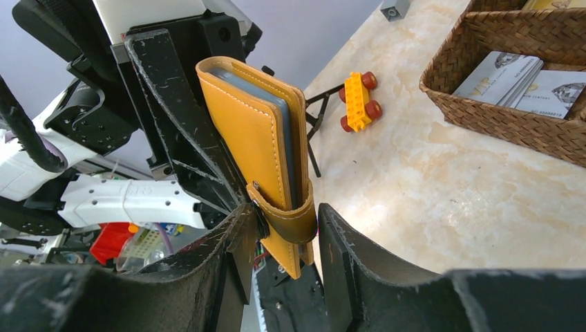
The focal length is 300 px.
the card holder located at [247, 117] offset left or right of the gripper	0.014 meters to the left.
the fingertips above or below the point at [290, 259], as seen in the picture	Above.
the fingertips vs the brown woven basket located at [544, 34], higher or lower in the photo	Lower.
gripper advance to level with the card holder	0.012 meters.
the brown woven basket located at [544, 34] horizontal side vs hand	Right.
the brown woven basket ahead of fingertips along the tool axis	0.196 meters.
